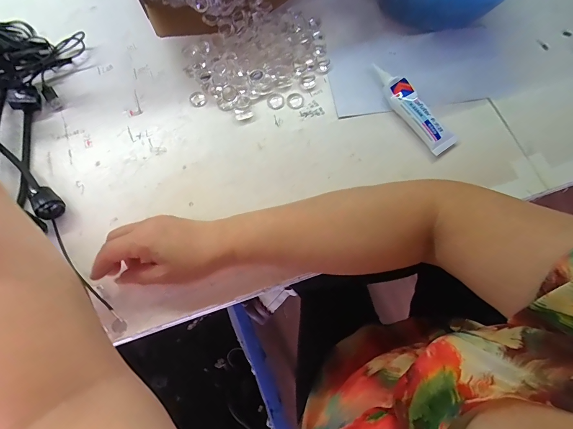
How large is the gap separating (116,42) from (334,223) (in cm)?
40.4

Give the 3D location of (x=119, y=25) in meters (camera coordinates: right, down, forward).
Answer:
(-0.239, -0.270, 0.454)

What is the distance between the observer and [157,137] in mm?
395

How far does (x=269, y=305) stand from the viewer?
56.9 centimetres

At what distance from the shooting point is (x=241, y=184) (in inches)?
15.08

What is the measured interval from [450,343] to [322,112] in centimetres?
29.2

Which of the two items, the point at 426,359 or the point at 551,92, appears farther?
the point at 551,92

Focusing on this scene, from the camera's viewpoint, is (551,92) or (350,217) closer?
(350,217)

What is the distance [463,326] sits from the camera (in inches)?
17.29

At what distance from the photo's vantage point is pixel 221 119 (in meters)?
0.404

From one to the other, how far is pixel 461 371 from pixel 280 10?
482 millimetres

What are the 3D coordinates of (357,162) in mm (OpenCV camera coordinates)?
(86, -64, 387)

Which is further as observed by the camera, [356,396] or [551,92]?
[551,92]

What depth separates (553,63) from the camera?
416 mm

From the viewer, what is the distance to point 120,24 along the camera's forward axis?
1.491 feet

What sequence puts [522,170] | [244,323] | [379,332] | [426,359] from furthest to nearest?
[244,323] → [379,332] → [522,170] → [426,359]

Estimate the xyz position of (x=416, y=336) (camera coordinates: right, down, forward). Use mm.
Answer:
(185, 173, 452)

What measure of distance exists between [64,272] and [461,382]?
1.124ft

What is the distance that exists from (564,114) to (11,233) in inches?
28.29

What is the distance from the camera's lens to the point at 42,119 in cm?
40.0

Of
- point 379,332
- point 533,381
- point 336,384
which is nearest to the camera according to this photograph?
point 533,381

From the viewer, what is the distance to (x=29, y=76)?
40.6cm

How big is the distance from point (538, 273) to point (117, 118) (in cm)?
46.9
